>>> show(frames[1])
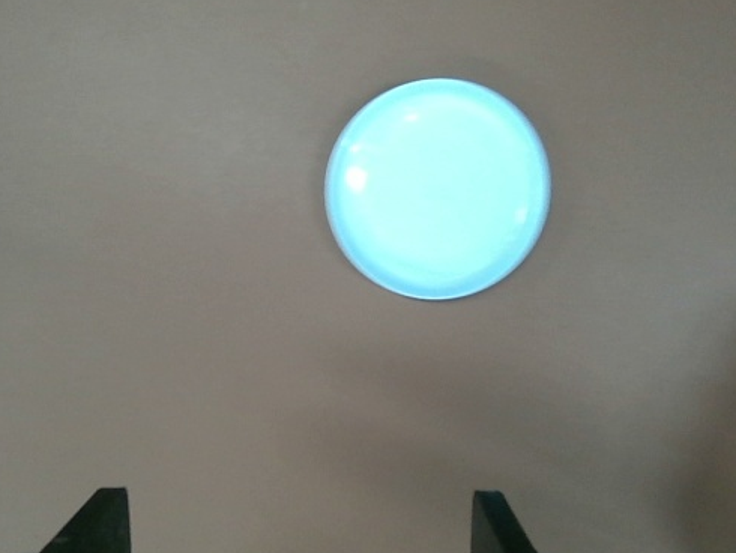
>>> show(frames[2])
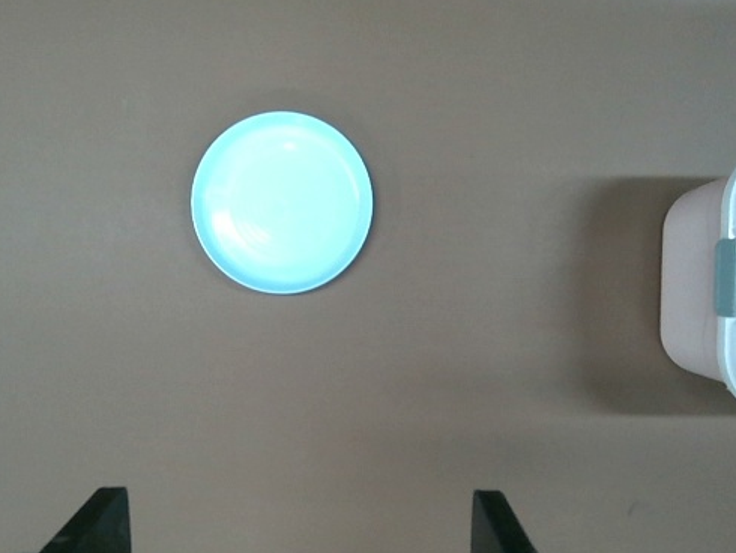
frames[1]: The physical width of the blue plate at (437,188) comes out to nineteen centimetres.
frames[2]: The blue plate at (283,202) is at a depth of sixty centimetres.
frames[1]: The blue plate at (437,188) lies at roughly fifty centimetres from the camera.
